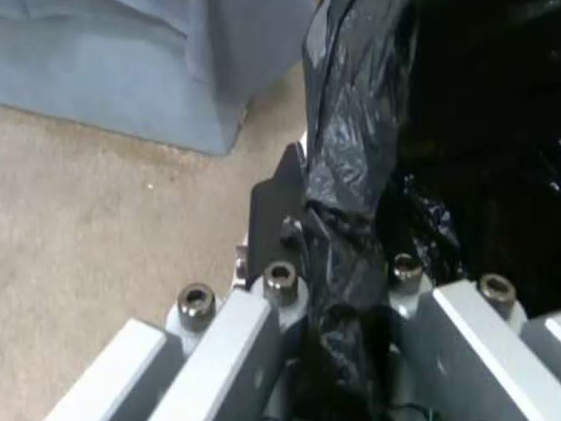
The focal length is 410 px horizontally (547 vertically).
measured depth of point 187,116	0.52 meters
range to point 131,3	0.40 meters
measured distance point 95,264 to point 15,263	0.11 meters
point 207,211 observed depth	0.53 meters
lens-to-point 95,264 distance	0.51 meters
